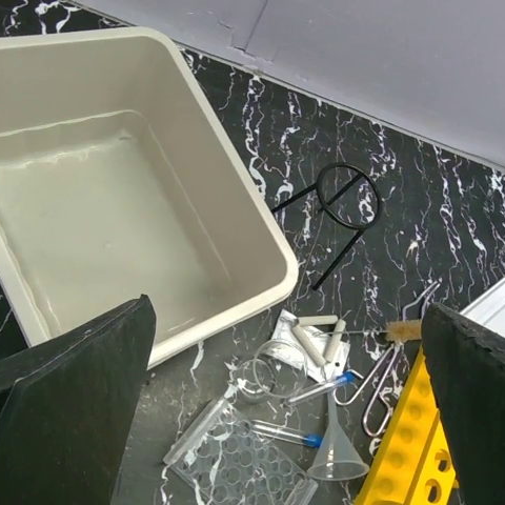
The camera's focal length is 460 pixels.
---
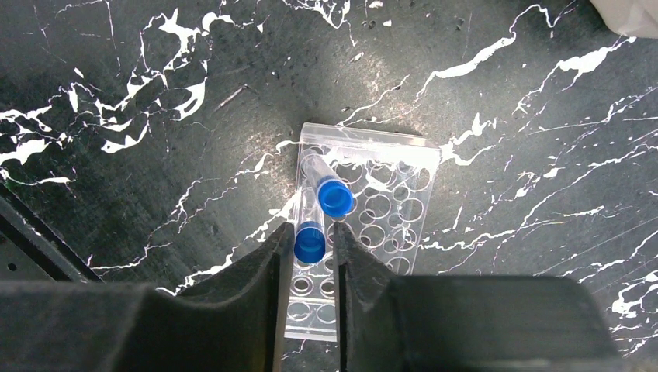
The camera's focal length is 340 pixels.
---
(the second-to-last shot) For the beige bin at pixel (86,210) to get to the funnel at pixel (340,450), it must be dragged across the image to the right.
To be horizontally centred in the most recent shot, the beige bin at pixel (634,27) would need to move left.
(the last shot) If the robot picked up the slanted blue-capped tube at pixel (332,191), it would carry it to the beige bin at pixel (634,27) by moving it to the right in the frame.
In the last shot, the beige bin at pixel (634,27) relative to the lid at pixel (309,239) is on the right.
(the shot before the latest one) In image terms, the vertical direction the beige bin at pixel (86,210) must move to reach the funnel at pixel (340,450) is down.
